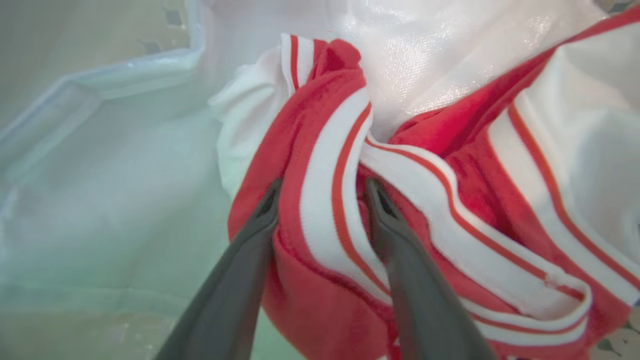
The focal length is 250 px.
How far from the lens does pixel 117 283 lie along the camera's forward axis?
0.170m

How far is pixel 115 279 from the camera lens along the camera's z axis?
0.555ft

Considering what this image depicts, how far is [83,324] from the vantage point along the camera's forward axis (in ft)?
0.553

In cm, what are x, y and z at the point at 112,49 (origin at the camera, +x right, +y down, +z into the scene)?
(-14.0, -8.3, 16.0)

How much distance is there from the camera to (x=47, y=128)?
0.157 metres

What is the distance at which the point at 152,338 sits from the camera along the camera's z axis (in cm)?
17.4

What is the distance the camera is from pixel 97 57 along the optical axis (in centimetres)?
15.9

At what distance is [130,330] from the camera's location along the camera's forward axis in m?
0.173

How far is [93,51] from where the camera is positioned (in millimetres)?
158

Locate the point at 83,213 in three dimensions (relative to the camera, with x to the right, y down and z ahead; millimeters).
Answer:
(-165, 29, 164)

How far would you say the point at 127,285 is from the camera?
0.170m

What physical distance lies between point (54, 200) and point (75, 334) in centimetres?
10.1

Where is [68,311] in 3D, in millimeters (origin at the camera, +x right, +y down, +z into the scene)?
(-184, 102, 167)
